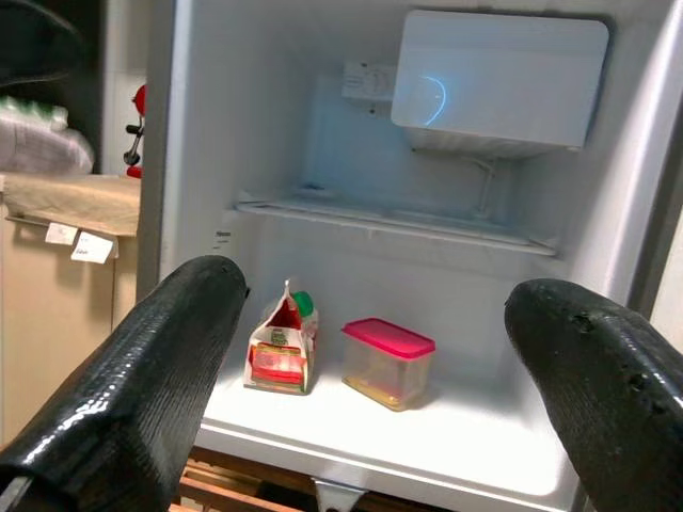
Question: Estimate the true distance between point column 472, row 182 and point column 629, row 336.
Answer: Approx. 59 cm.

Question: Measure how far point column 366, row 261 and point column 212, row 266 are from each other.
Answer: Approx. 46 cm.

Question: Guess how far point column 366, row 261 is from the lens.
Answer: Approx. 55 cm.

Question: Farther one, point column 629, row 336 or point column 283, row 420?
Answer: Point column 283, row 420.

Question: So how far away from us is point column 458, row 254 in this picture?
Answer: Approx. 52 cm.

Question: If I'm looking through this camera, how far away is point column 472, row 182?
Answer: Approx. 63 cm.

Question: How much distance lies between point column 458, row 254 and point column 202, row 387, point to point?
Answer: Approx. 47 cm.

